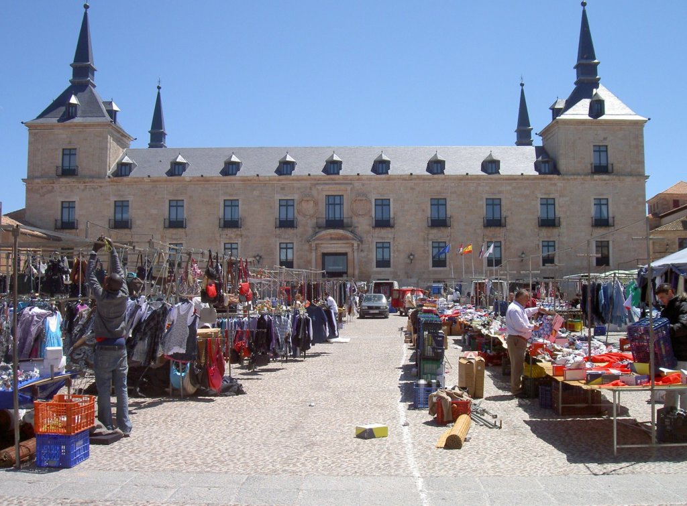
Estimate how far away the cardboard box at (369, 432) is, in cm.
677.0
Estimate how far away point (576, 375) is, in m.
7.258
